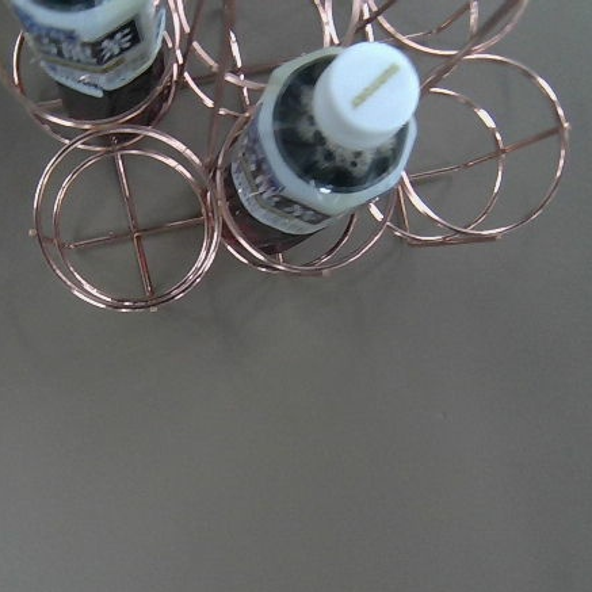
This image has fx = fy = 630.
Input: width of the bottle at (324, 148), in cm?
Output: about 6.4 centimetres
